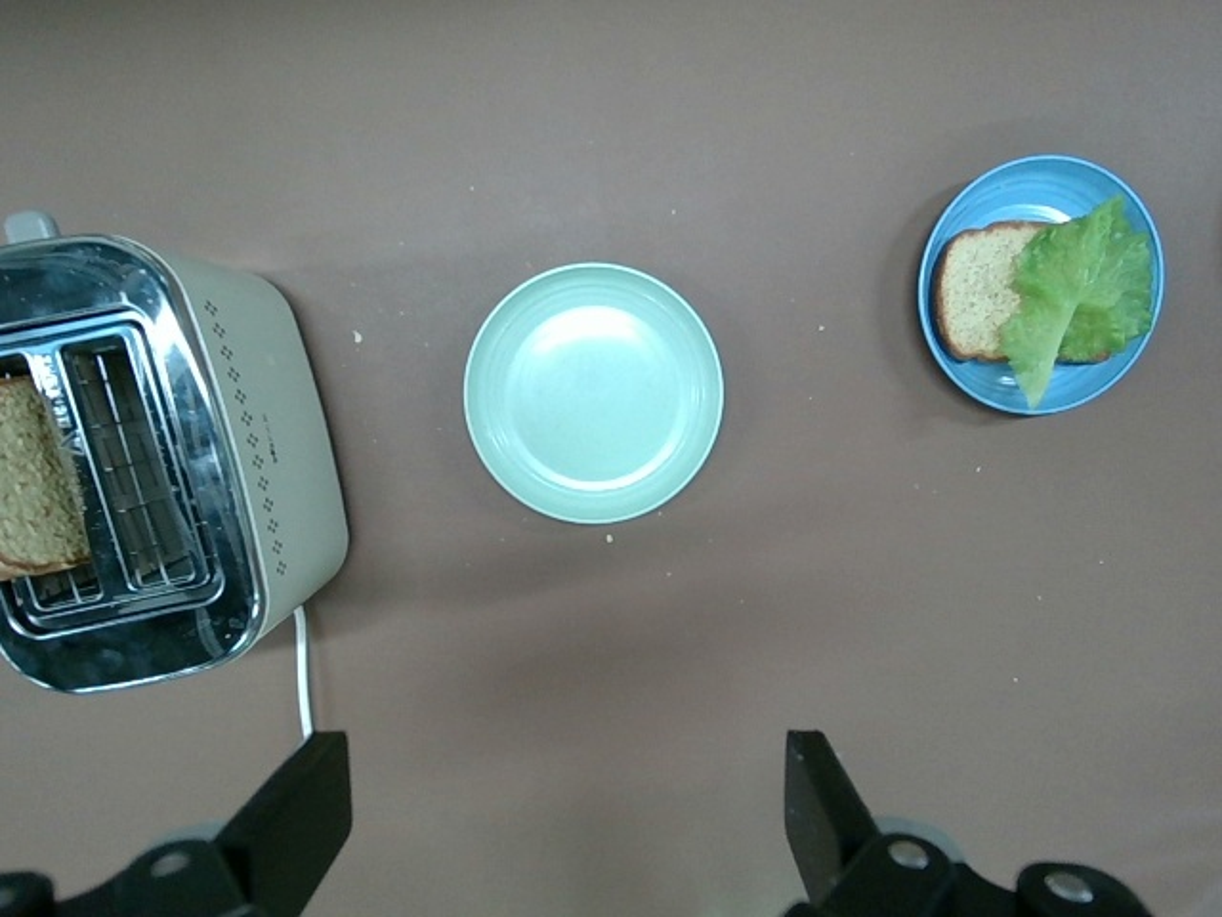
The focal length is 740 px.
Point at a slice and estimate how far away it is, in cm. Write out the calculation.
Pixel: (44, 539)
Endpoints: (44, 405), (44, 572)
Span in pixels = 572 − 405 = 167 px
Physical span ≈ 9.2 cm
Distance = focal length × physical span / span in pixels = 740 × 9.2 / 167 = 40.8 cm
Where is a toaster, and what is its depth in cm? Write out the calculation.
Pixel: (167, 363)
Endpoints: (173, 255), (173, 677)
Span in pixels = 677 − 255 = 422 px
Physical span ≈ 23.8 cm
Distance = focal length × physical span / span in pixels = 740 × 23.8 / 422 = 41.7 cm
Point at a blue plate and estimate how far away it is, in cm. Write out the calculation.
Pixel: (1054, 190)
Endpoints: (949, 376), (1133, 193)
Span in pixels = √((1133 − 949)² + (376 − 193)²) = 260 px
Physical span ≈ 19.9 cm
Distance = focal length × physical span / span in pixels = 740 × 19.9 / 260 = 56.6 cm
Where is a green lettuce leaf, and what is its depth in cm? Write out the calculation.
Pixel: (1083, 276)
Endpoints: (1033, 238), (1110, 352)
Span in pixels = √((1110 − 1033)² + (352 − 238)²) = 138 px
Physical span ≈ 10.8 cm
Distance = focal length × physical span / span in pixels = 740 × 10.8 / 138 = 57.9 cm
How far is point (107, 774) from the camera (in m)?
0.610
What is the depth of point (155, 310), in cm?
39.1
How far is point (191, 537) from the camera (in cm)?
40.7
